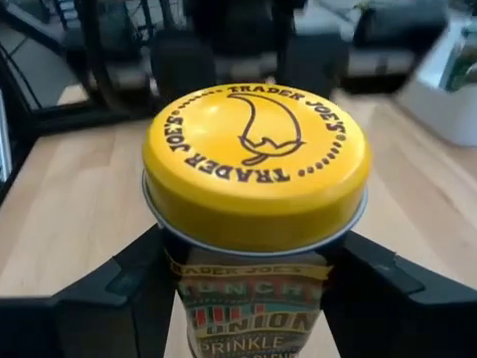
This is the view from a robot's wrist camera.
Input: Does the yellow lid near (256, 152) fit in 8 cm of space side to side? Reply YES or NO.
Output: YES
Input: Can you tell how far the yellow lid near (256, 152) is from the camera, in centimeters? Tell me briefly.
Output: In camera coordinates, the yellow lid near (256, 152) has a depth of 5.9 cm.
